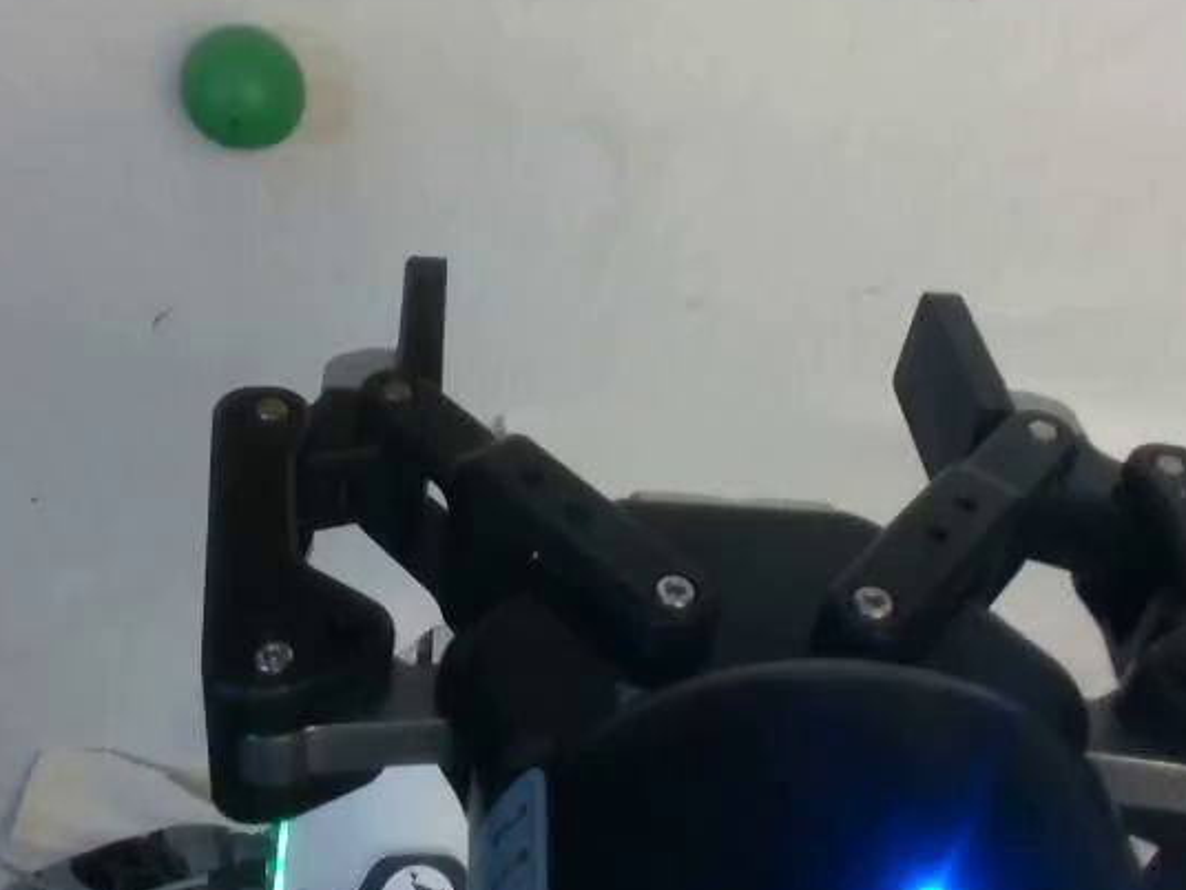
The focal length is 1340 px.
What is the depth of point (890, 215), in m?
0.550
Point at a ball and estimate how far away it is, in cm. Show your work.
Location: (242, 85)
Edges: (180, 87), (306, 87)
Size in pixels = 306 - 180 = 126 px
Real size ≈ 4.4 cm
Distance = focal length * real size / size in pixels = 1340 * 4.4 / 126 = 46.8 cm
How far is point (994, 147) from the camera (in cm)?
53.3
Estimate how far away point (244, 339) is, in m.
0.584
